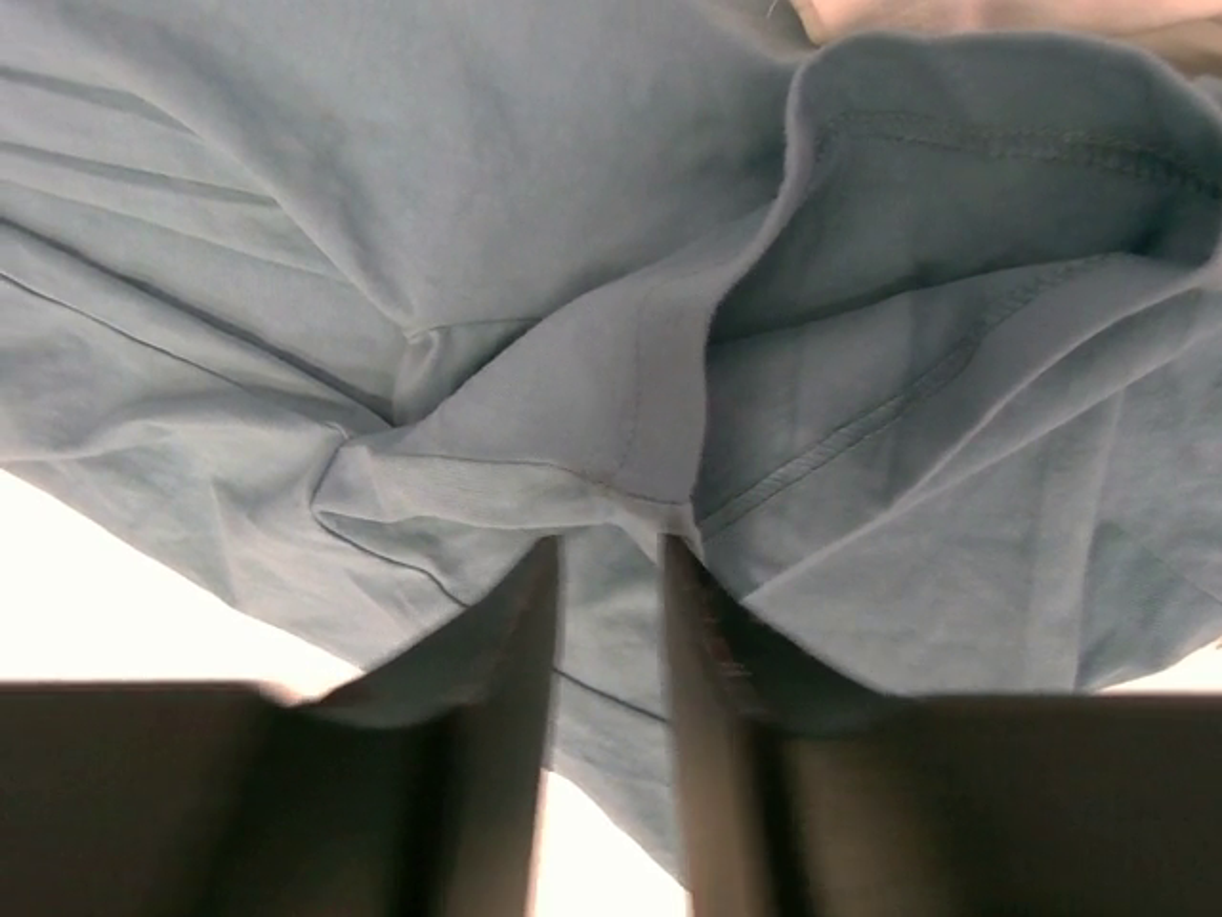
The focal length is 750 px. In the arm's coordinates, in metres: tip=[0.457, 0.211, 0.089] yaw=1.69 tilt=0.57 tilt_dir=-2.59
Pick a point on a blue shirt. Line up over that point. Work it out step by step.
Blue shirt: at (573, 440)
Where the gripper would land: (633, 511)
Gap right in the image ~ -0.015 m
Gap up in the image ~ 0.014 m
Image right, in the arm's axes = (cos(yaw), sin(yaw)) = (cos(1.69), sin(1.69)) = (-0.119, 0.993)
Image up, in the arm's axes = (-sin(yaw), cos(yaw)) = (-0.993, -0.119)
Move = gap right * image right + gap up * image up = -0.015 * (-0.119, 0.993) + 0.014 * (-0.993, -0.119) = (-0.012, -0.017) m
Goal = tip + move = (0.457, 0.211) + (-0.012, -0.017) = (0.445, 0.194) m
Length of the move = sqrt((-0.012)**2 + (-0.017)**2) = 0.021 m
Lined up to begin with (within 0.02 m)? 0.021 >= 0.02, so no
